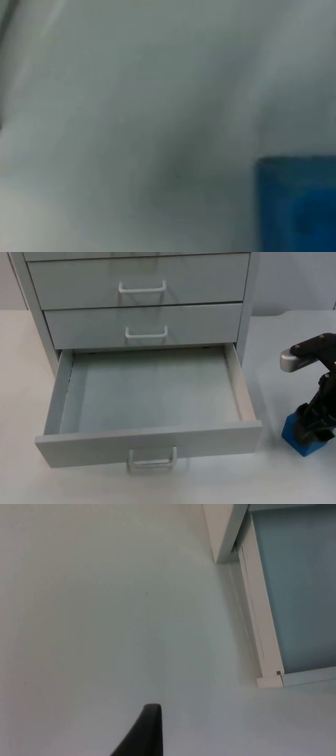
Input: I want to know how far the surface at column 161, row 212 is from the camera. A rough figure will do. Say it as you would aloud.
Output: fifteen centimetres
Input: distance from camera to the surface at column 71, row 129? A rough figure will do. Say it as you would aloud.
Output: fifteen centimetres
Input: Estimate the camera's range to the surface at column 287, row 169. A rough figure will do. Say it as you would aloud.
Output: twelve centimetres
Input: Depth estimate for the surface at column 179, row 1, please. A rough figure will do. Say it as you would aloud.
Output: fifteen centimetres
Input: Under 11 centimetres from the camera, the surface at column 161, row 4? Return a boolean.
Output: false
